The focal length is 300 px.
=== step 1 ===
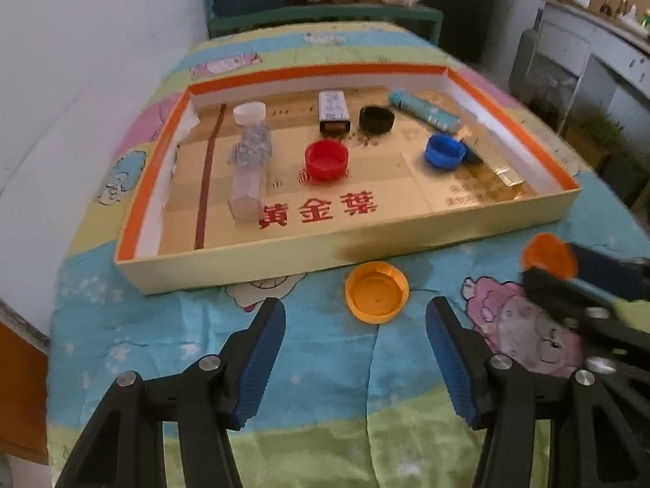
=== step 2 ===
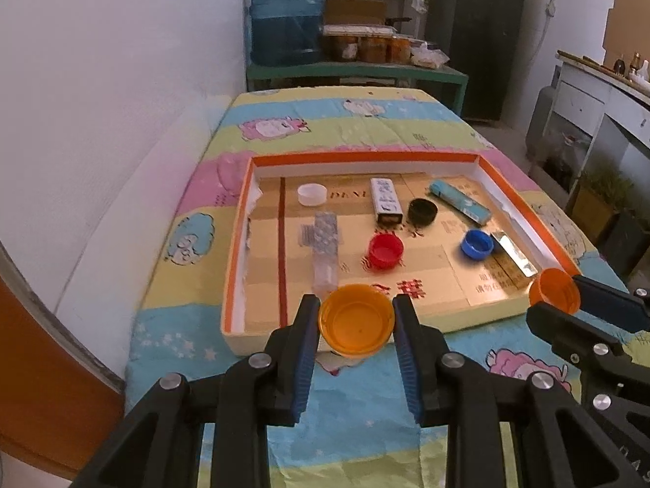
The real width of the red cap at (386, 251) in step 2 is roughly 3.1 centimeters.
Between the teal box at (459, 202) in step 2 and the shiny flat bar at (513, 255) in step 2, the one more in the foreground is the shiny flat bar.
